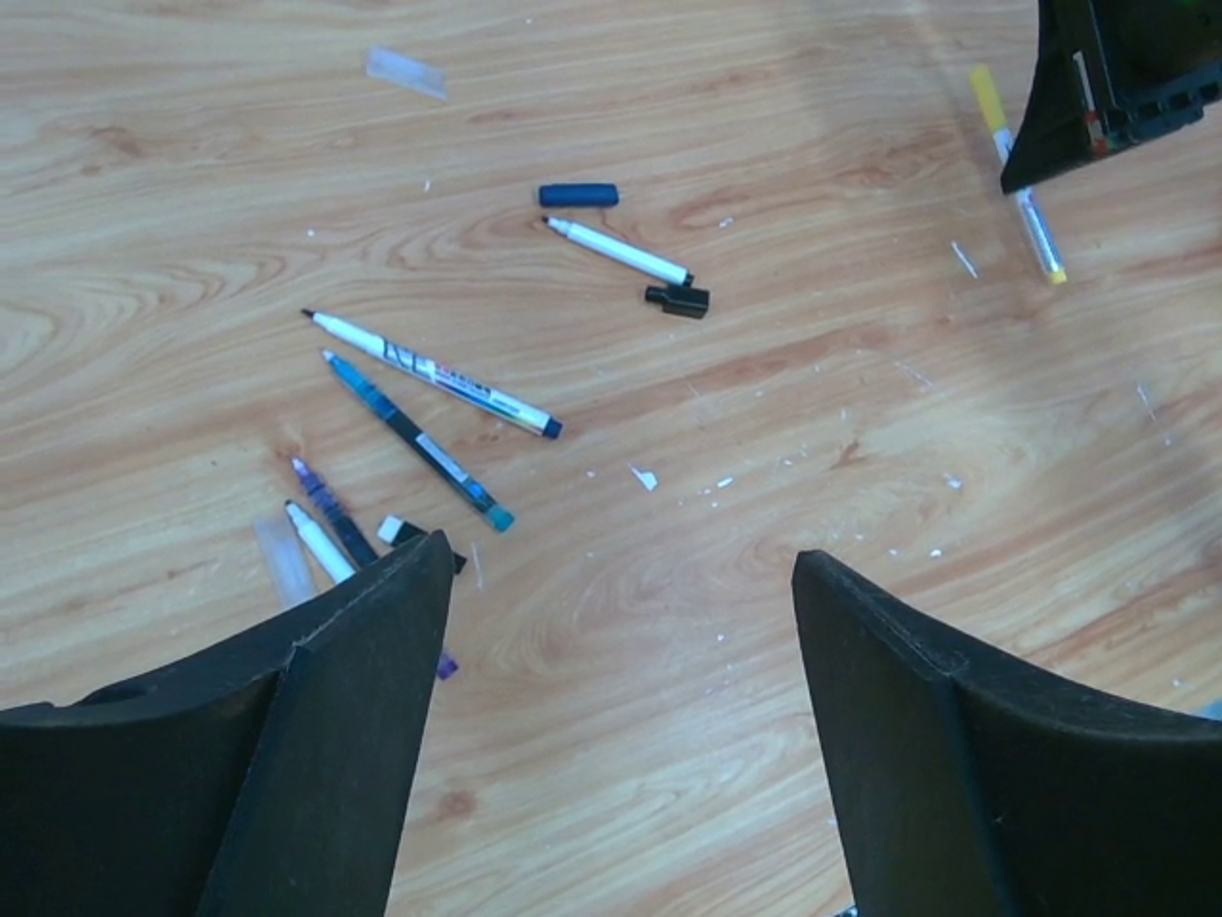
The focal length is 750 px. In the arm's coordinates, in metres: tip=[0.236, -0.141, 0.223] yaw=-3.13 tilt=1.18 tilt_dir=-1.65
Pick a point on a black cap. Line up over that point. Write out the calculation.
Black cap: at (680, 300)
Where the gripper would land: (524, 631)
Gap right in the picture ≈ 0.069 m
Gap up in the picture ≈ 0.173 m
Picture right, in the arm's axes = (cos(yaw), sin(yaw)) = (cos(-3.13), sin(-3.13)) = (-1.000, -0.012)
Picture up, in the arm's axes = (-sin(yaw), cos(yaw)) = (0.012, -1.000)
Move = gap right × picture right + gap up × picture up = 0.069 × (-1.000, -0.012) + 0.173 × (0.012, -1.000) = (-0.067, -0.174) m
New position = tip + move = (0.236, -0.141) + (-0.067, -0.174) = (0.169, -0.315) m
Distance to move = √((-0.067)² + (-0.174)²) = 0.186 m
Lined up to begin with (within 0.02 m)? 0.186 ≥ 0.02, so no
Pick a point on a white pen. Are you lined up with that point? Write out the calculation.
White pen: at (579, 234)
Where the gripper would land: (524, 631)
Gap right in the picture ≈ 0.013 m
Gap up in the picture ≈ 0.205 m
Picture right, in the arm's axes = (cos(yaw), sin(yaw)) = (cos(-3.13), sin(-3.13)) = (-1.000, -0.012)
Picture up, in the arm's axes = (-sin(yaw), cos(yaw)) = (0.012, -1.000)
Move = gap right × picture right + gap up × picture up = 0.013 × (-1.000, -0.012) + 0.205 × (0.012, -1.000) = (-0.011, -0.205) m
New position = tip + move = (0.236, -0.141) + (-0.011, -0.205) = (0.225, -0.346) m
Distance to move = √((-0.011)² + (-0.205)²) = 0.205 m
Lined up (within 0.02 m)? 0.205 ≥ 0.02, so no
